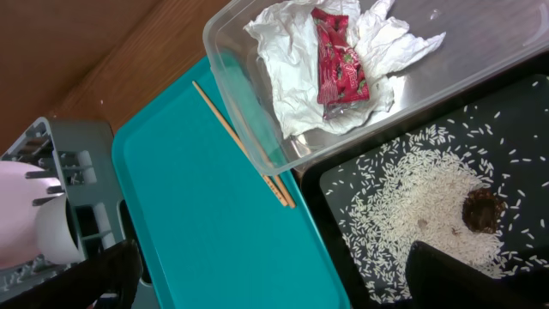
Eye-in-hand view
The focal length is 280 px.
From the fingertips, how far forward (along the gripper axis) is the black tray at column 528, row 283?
0.114 m
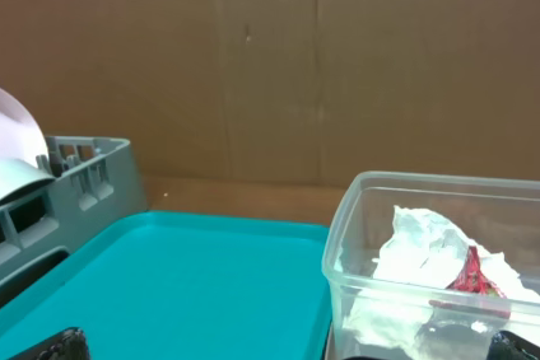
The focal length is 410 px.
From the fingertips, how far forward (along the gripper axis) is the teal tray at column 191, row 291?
0.270 m
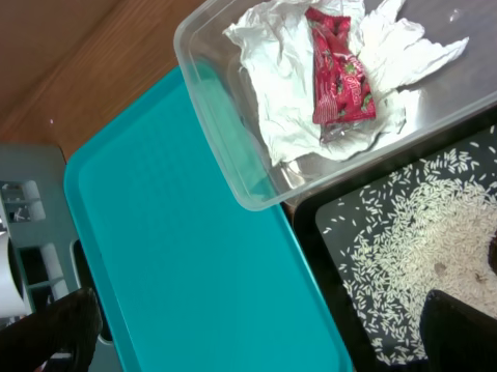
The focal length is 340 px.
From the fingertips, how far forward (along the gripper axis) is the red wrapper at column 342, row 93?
0.224 m
